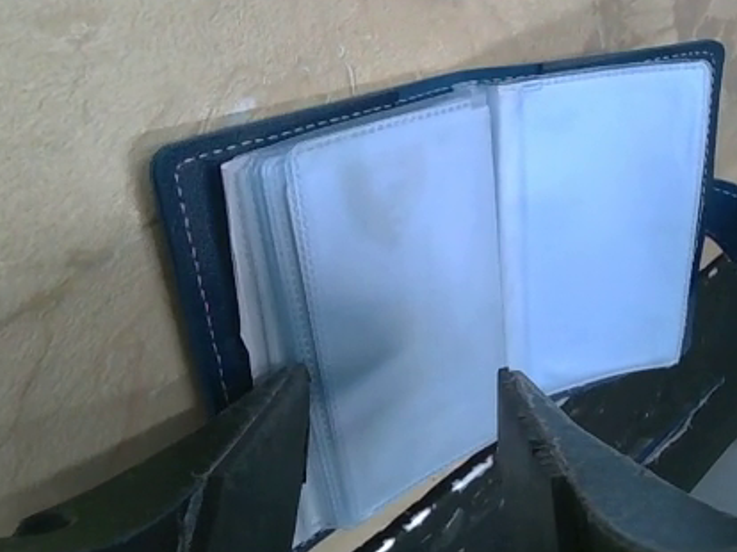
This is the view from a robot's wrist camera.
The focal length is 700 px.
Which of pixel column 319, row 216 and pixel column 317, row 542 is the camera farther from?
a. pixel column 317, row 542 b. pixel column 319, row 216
a. pixel column 317, row 542
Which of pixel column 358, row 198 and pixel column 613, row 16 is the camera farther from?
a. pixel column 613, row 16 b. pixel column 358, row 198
a. pixel column 613, row 16
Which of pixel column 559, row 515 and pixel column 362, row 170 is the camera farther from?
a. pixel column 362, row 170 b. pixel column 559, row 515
a. pixel column 362, row 170
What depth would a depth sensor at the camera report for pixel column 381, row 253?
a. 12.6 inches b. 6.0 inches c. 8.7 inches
b. 6.0 inches
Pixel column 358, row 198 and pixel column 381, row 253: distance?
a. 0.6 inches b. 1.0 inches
a. 0.6 inches
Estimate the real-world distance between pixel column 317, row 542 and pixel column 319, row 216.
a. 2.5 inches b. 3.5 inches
b. 3.5 inches
